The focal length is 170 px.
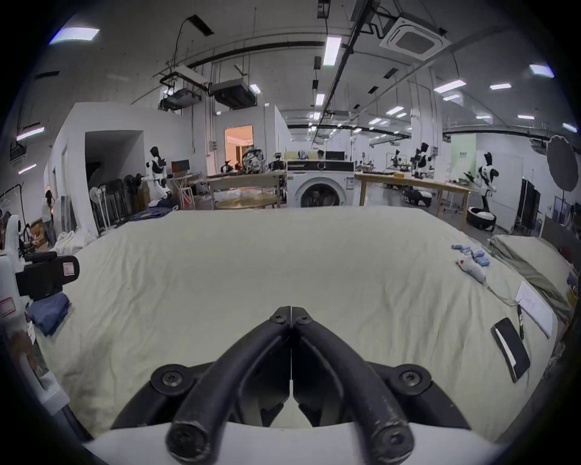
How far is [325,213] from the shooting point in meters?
0.868

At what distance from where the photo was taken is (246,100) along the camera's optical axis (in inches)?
178.49

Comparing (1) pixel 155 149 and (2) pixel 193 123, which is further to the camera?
(2) pixel 193 123

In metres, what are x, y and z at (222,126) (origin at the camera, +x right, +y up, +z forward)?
(-2.582, 4.035, 5.419)

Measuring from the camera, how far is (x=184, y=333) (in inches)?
9.45

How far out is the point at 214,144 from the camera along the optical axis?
552.5 cm

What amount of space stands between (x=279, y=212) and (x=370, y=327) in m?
0.748

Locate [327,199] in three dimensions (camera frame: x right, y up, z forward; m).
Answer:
(0.328, 0.295, 1.499)

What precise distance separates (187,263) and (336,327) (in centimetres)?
43.7

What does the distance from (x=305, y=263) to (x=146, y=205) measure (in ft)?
16.687

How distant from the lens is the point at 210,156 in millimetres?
5399

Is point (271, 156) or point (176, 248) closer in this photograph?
point (176, 248)

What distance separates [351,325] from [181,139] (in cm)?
670.9

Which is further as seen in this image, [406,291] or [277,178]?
[277,178]

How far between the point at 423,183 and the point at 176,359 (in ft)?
6.600

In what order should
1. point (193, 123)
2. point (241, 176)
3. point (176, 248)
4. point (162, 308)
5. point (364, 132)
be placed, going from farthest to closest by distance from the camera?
point (364, 132), point (193, 123), point (241, 176), point (176, 248), point (162, 308)

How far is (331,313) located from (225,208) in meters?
1.596

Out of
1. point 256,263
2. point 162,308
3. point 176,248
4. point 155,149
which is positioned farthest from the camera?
point 155,149

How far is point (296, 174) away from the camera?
54.66 inches

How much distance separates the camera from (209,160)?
17.744 feet

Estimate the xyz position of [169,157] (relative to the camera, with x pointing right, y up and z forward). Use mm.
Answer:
(-3823, 2369, 4256)

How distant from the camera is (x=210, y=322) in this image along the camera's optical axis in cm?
27.3

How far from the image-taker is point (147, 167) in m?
2.621
